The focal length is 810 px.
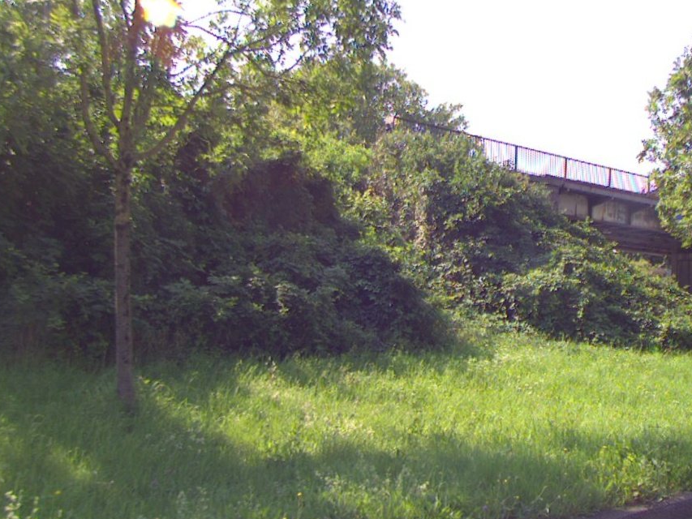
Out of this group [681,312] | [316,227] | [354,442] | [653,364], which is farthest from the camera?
[681,312]

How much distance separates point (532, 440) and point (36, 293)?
676cm

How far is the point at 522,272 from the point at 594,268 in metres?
2.05

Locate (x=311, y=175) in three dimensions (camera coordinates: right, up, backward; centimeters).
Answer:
(-67, 161, -1646)

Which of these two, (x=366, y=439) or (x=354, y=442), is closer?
(x=354, y=442)

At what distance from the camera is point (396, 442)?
24.3ft

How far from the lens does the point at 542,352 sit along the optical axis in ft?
43.2

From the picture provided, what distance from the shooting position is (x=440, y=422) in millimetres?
8280

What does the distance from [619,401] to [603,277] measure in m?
8.98

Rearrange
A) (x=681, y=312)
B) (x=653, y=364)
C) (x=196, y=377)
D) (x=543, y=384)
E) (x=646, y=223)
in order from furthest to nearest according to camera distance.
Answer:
(x=646, y=223) > (x=681, y=312) > (x=653, y=364) > (x=543, y=384) > (x=196, y=377)

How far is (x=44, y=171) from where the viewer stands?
461 inches

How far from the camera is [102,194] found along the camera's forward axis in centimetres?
1253

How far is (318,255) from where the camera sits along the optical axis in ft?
50.8

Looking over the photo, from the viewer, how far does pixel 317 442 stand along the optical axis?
713 centimetres

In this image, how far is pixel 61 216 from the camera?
44.3 feet

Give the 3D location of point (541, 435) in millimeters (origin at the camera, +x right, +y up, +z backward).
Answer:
(1940, -1679, -7797)

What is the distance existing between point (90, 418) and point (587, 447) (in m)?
4.49

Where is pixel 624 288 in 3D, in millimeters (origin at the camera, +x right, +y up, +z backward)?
(6469, -640, -18375)

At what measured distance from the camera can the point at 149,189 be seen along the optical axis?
1275 centimetres

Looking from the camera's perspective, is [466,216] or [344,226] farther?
[466,216]

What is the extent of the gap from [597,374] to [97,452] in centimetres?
763

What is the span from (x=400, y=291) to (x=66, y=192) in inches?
211

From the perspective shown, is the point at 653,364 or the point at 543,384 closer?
the point at 543,384
